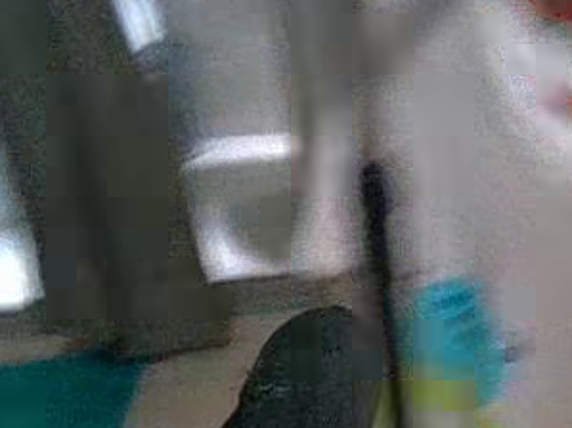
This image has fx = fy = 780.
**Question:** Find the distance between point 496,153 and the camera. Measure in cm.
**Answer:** 43.2 cm

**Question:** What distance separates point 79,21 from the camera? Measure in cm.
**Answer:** 106.4 cm

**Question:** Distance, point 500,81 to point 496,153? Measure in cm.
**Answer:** 4.1 cm

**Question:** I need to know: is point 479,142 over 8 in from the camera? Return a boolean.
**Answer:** True

